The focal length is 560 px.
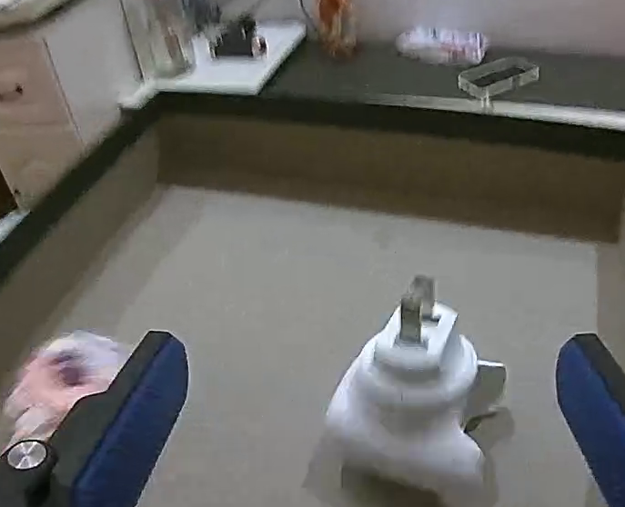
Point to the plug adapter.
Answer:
(411, 417)

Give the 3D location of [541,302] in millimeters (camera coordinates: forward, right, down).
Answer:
(235, 101, 23)

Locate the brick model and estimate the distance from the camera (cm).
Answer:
(61, 372), 21.0 cm

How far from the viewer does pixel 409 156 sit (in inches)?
11.19

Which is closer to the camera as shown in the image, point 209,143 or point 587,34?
point 209,143

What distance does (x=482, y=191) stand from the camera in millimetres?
276

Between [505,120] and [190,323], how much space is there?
0.179 metres

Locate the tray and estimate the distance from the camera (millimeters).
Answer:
(287, 262), 278 millimeters

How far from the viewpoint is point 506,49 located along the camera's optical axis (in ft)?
3.679

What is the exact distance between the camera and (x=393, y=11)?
1.179m

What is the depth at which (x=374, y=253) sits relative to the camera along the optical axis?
0.897ft

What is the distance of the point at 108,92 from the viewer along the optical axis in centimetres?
106.6

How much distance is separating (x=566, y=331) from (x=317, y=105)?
0.170 metres

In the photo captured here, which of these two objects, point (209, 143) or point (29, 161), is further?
point (29, 161)

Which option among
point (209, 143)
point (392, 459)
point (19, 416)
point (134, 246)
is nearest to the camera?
point (392, 459)

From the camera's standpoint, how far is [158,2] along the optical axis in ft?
3.350

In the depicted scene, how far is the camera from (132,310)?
26.8 centimetres

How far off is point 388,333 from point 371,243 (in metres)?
0.114

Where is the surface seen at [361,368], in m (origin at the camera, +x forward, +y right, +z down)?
(0.169, 0.015, 0.035)

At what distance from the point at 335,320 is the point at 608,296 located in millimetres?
123
